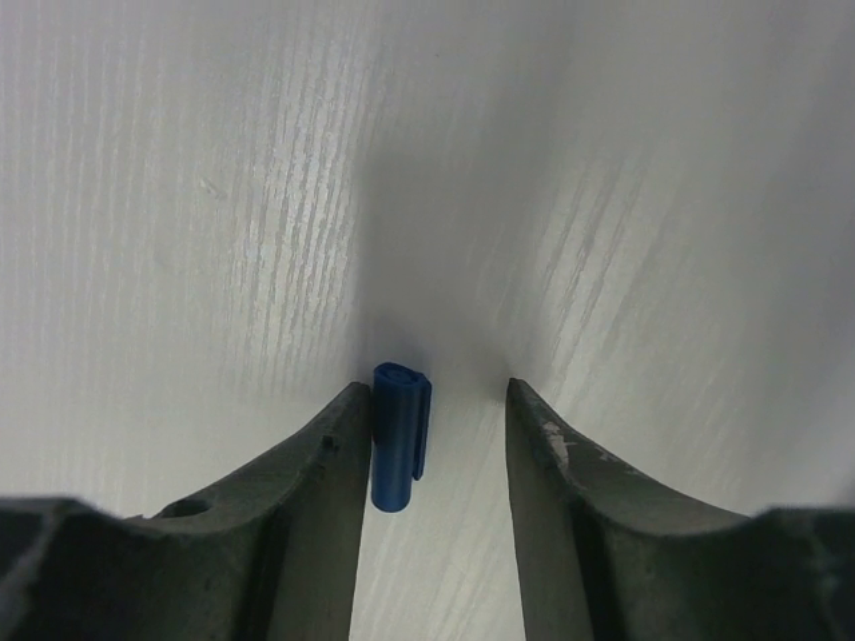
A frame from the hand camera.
### How much space is there between your fingertips and the blue marker cap at column 400, row 393? Reply in plain English.
The gap is 0.012 meters.

